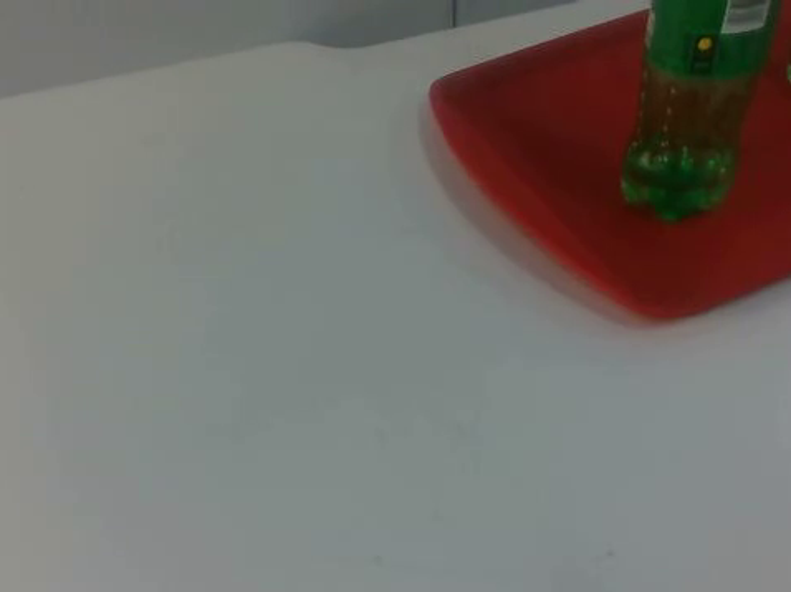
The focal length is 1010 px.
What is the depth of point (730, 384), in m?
0.510
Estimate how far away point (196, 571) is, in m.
0.455
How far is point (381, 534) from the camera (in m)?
0.462
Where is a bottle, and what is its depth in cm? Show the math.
Position in the image: (707, 45)
Edges: (641, 92), (743, 114)
Span in the image = √((743 - 641)² + (114 - 92)²) = 104 px
Actual span ≈ 5.4 cm
Distance = focal length · actual span / span in the image = 1010 · 5.4 / 104 = 52.4 cm
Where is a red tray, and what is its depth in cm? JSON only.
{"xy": [538, 119], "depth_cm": 65.4}
